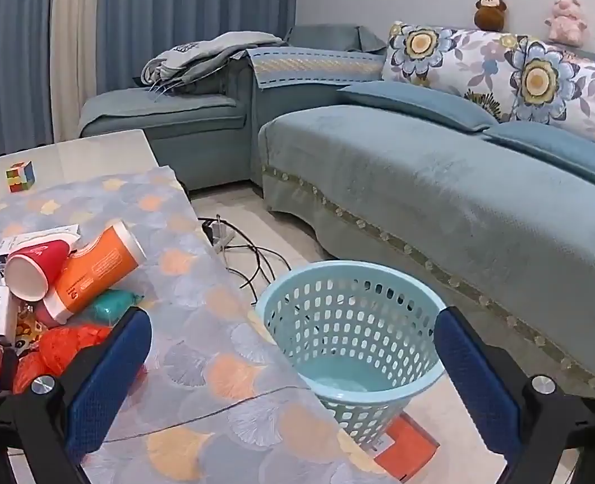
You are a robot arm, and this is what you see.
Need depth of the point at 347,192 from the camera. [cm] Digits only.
98.1
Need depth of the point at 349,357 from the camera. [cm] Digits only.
62.8
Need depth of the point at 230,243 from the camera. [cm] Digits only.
121.9
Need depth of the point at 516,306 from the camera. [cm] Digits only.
60.6
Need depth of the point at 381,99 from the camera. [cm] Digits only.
121.7
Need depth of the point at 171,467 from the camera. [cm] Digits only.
19.7
